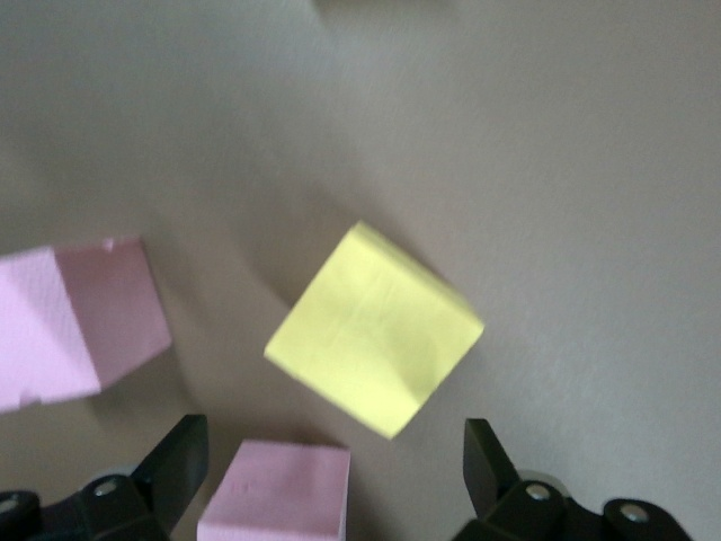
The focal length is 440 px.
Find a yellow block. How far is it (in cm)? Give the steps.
Location: (376, 331)
Opposite edges: (309, 285), (440, 382)
Size in pixels = sqrt((440 - 309)^2 + (382 - 285)^2) = 163 px
True size ≈ 6.2 cm
Depth = focal length * true size / size in pixels = 440 * 6.2 / 163 = 16.7 cm
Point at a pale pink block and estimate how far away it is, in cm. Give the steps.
Location: (282, 490)
Opposite edges: (217, 490), (347, 490)
Size in pixels = 347 - 217 = 130 px
True size ≈ 6.1 cm
Depth = focal length * true size / size in pixels = 440 * 6.1 / 130 = 20.6 cm
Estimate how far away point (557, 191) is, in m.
0.210
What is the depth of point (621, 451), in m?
0.232
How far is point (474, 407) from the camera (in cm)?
23.2
